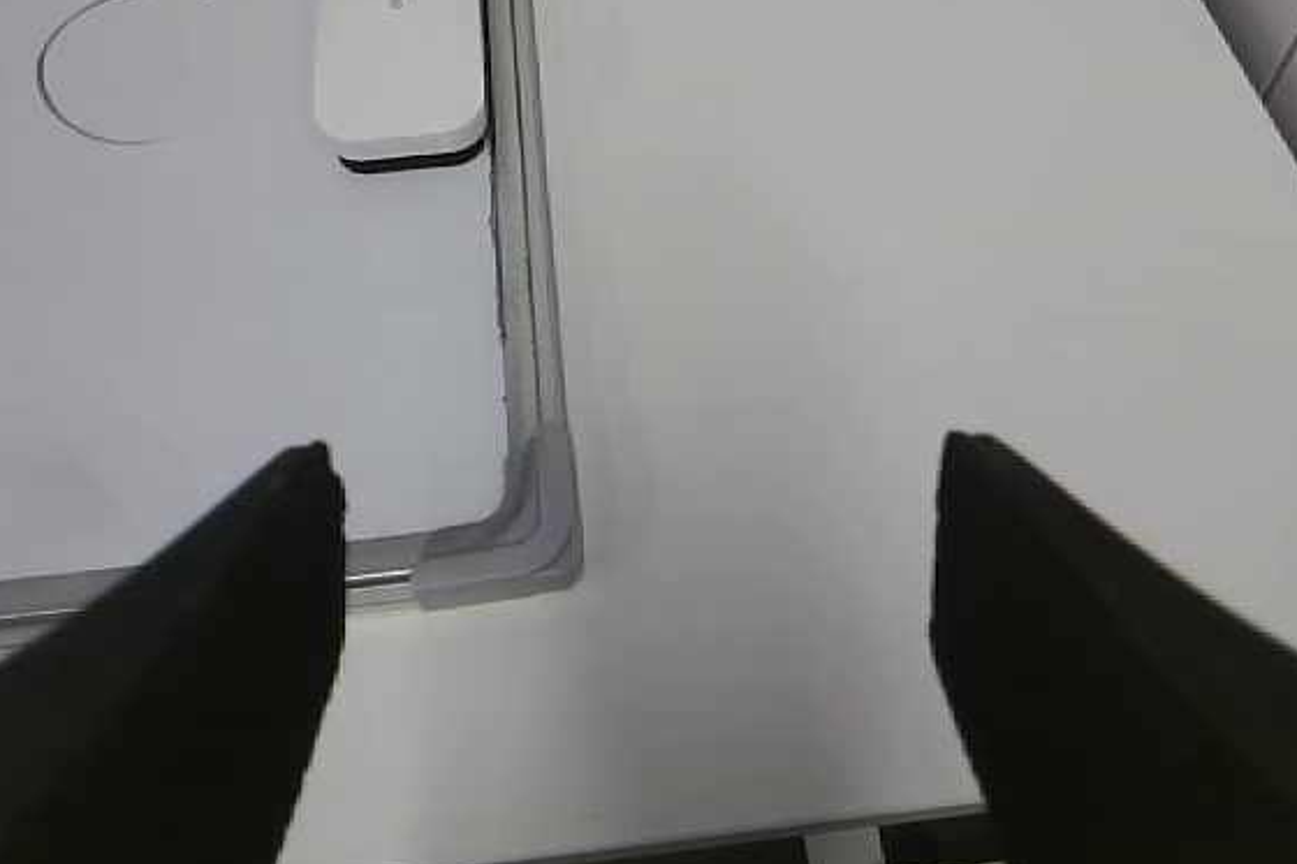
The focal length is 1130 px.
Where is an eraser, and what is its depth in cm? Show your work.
Pixel: (399, 26)
Endpoints: (316, 35), (483, 31)
Apparent size = sqrt((483 - 316)^2 + (35 - 31)^2) = 167 px
Real size: about 6.3 cm
Distance from the camera = focal length * real size / apparent size = 1130 * 6.3 / 167 = 42.6 cm
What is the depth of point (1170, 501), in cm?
33.9
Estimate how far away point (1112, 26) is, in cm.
45.6
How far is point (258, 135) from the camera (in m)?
0.429
